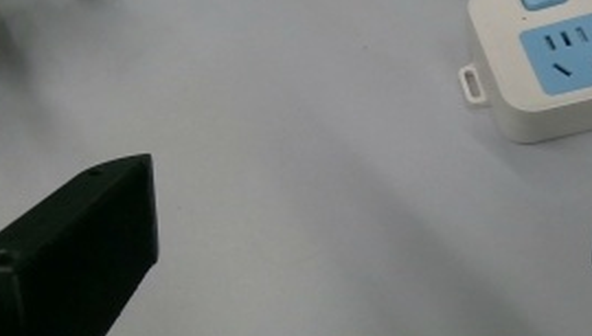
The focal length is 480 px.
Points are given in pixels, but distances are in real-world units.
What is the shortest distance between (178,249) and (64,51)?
182 millimetres

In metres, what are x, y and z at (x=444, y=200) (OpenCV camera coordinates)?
(0.063, 0.014, 0.202)

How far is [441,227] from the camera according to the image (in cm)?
19.7

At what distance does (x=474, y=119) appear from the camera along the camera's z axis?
0.21 metres

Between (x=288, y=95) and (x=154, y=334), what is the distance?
0.13m

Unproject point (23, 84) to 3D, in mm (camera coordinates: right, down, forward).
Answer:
(-182, -56, 326)

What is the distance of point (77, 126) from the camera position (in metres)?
0.29

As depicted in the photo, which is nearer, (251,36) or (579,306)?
(579,306)

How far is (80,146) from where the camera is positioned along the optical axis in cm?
28.4

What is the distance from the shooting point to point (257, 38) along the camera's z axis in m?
0.28

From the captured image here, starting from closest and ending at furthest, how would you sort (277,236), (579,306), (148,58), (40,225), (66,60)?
(40,225)
(579,306)
(277,236)
(148,58)
(66,60)

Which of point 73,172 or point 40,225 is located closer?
point 40,225

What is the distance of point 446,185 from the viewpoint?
20.4 centimetres

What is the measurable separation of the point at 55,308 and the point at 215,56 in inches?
9.09

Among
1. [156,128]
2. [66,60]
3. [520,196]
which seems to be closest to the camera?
[520,196]

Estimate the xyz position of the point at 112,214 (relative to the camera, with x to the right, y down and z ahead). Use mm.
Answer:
(-29, 7, 80)

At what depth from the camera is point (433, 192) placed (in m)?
0.20

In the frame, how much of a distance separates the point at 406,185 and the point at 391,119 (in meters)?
0.04

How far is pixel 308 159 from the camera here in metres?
0.23

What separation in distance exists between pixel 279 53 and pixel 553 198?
15.8 cm

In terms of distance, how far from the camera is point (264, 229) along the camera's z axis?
0.732 ft

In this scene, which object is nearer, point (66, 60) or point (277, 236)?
point (277, 236)
